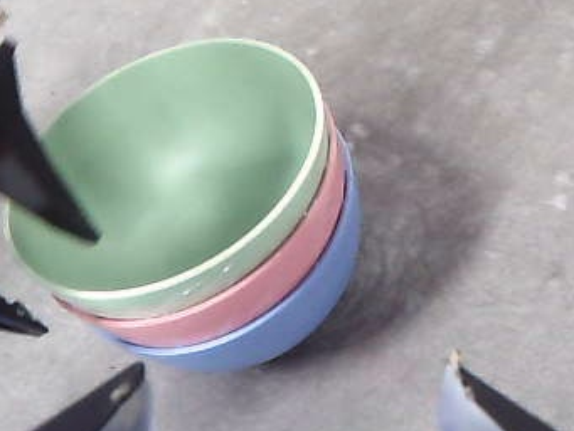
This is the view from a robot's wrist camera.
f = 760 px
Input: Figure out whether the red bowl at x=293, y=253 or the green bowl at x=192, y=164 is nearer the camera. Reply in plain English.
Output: In this photo, of the green bowl at x=192, y=164 and the red bowl at x=293, y=253, the one closer to the camera is the red bowl.
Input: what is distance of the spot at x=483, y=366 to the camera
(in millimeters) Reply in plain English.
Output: The estimated depth of the spot at x=483, y=366 from the camera is 335 millimeters.
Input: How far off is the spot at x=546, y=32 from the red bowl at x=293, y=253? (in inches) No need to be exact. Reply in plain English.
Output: Measured point to point, the red bowl at x=293, y=253 and the spot at x=546, y=32 are 9 inches apart.
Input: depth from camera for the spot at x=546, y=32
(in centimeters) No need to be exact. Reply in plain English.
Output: The distance from the camera to the spot at x=546, y=32 is 43 centimeters.
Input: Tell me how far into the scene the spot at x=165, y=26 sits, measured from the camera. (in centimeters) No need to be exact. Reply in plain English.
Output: The camera sees the spot at x=165, y=26 at a depth of 58 centimeters.
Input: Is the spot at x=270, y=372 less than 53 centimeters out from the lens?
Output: yes
